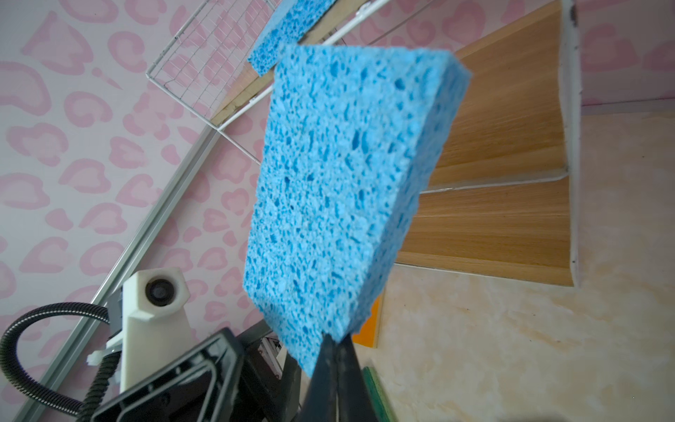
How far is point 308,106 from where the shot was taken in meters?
0.088

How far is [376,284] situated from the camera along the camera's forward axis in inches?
3.26

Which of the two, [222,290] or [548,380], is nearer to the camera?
[548,380]

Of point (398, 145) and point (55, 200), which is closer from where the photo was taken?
point (398, 145)

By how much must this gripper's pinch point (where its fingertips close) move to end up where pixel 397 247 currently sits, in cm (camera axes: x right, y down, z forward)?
(2.2, -3.9, -1.3)

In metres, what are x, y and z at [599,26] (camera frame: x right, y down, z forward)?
(0.369, -0.244, 0.330)

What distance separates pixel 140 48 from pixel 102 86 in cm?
9.0

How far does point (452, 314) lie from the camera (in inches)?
15.66

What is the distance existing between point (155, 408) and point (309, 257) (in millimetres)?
106

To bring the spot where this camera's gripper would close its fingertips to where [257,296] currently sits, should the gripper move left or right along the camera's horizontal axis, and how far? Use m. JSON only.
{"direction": "left", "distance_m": 0.041}

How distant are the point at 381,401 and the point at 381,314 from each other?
135mm

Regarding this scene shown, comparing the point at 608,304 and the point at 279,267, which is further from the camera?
the point at 608,304

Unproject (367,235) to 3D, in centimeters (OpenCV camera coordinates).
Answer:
(1.0, 0.7, 7.3)

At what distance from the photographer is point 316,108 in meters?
0.086

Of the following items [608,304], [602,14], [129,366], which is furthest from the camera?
[602,14]

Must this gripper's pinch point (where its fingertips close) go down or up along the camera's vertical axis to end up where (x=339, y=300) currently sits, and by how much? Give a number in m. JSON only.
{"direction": "up", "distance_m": 0.021}

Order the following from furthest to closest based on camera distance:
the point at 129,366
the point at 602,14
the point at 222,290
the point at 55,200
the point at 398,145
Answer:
the point at 222,290
the point at 55,200
the point at 602,14
the point at 129,366
the point at 398,145

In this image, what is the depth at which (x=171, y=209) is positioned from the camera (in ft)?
1.529

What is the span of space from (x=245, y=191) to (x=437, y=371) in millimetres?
521

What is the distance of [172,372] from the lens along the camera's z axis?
107mm

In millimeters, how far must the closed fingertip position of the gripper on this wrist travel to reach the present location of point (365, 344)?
417

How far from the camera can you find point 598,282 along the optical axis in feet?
0.998

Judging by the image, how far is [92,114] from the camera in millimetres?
409

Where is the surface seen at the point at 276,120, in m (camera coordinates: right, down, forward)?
(-0.026, -0.037, 0.102)

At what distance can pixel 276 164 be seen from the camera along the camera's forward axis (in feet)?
0.343

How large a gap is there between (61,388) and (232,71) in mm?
680

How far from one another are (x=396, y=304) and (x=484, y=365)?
16.4 cm
